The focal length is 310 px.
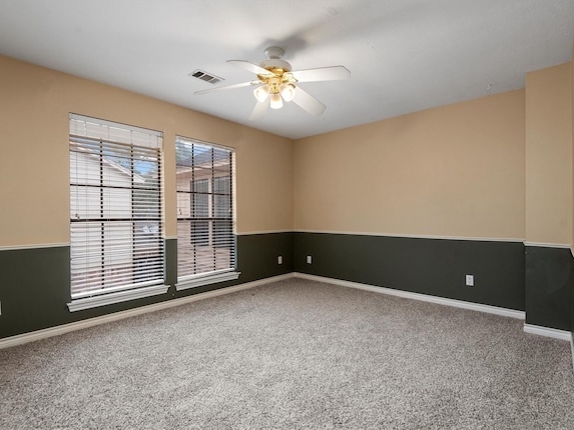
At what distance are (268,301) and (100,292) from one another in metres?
1.96

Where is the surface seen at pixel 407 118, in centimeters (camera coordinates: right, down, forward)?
(169, -136, 427)

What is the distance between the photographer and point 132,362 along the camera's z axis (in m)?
2.45

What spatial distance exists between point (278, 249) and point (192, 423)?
377 cm

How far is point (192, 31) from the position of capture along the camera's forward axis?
237 centimetres

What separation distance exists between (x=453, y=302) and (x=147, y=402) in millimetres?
3554

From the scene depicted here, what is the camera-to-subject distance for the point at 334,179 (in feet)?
16.9

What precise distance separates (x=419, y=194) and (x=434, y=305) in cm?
147

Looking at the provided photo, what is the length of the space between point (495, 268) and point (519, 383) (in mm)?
1807

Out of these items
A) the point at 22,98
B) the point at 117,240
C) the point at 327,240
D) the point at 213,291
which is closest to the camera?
the point at 22,98

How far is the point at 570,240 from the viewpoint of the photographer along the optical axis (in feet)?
8.93

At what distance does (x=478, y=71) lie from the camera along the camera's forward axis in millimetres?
2979

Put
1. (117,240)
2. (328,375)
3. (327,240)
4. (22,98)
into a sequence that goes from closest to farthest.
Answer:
(328,375) → (22,98) → (117,240) → (327,240)

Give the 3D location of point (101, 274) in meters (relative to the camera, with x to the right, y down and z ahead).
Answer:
(-2.01, 0.65, 3.37)

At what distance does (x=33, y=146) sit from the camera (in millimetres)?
2915

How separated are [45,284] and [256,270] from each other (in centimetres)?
277

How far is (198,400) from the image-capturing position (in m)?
1.94

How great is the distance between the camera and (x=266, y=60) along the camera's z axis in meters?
2.56

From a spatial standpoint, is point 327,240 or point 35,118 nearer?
point 35,118

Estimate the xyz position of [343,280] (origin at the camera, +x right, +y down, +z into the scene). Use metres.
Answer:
(0.92, 1.08, 5.01)

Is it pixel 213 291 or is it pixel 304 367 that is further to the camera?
pixel 213 291

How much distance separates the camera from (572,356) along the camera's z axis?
2.39 metres

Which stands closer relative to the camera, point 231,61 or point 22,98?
point 231,61
